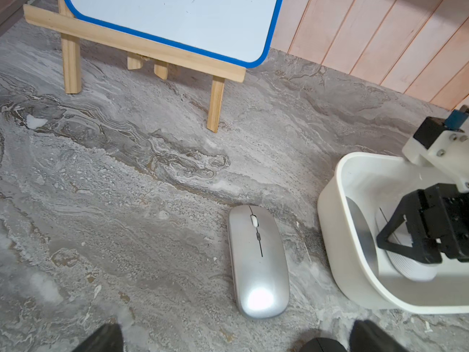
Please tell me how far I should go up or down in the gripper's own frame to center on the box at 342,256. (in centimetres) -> 7.6cm down.
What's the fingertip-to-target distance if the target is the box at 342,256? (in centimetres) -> Approx. 18.2cm.
